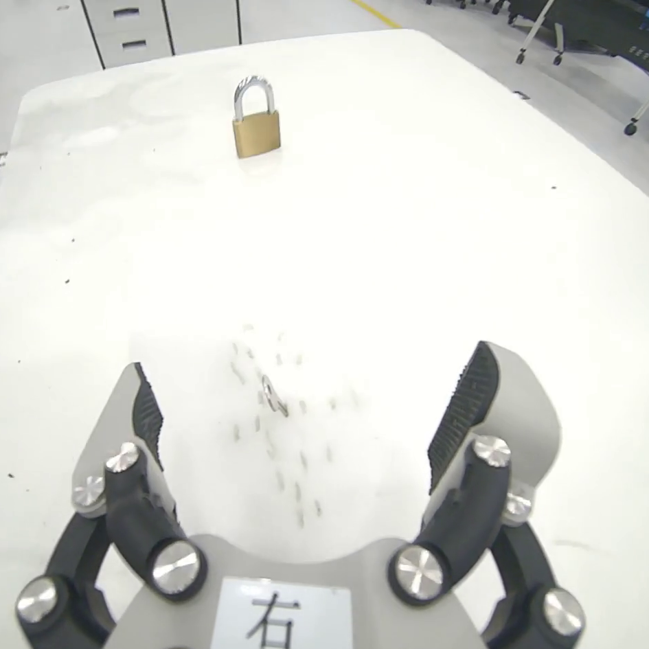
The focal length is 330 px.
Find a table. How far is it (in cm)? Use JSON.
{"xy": [461, 205], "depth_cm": 28.1}
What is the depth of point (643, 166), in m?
1.59
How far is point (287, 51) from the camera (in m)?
0.46
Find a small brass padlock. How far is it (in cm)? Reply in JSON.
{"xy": [256, 128], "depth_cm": 30.7}
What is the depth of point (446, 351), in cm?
20.9
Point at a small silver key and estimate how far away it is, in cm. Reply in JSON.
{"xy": [275, 396], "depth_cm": 19.3}
